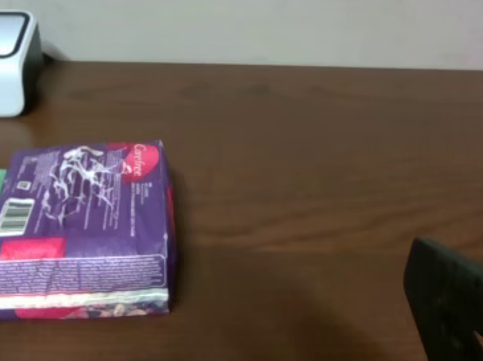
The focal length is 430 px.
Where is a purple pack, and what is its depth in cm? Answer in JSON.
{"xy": [73, 261], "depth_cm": 24.2}
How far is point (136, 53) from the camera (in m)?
0.599
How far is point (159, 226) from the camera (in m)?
0.260
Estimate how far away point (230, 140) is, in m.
0.440
